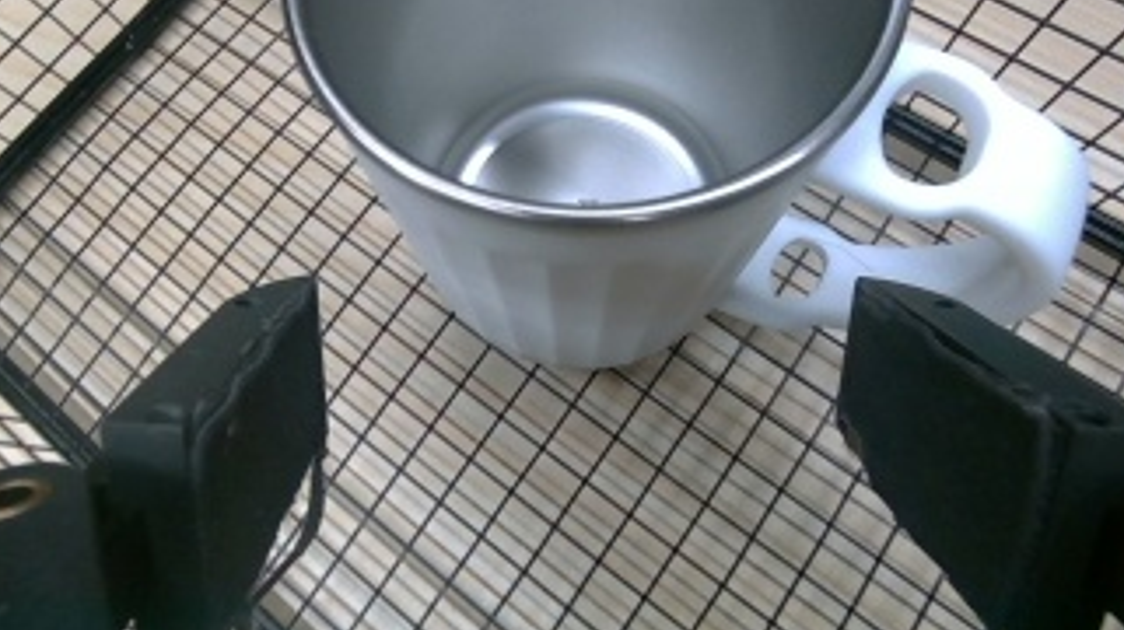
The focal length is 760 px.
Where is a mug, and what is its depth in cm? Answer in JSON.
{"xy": [607, 54], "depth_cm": 17.6}
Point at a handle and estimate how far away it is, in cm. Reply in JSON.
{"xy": [1017, 194], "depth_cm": 10.2}
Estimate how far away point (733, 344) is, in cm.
19.5
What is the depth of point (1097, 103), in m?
0.20
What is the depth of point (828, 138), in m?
0.10
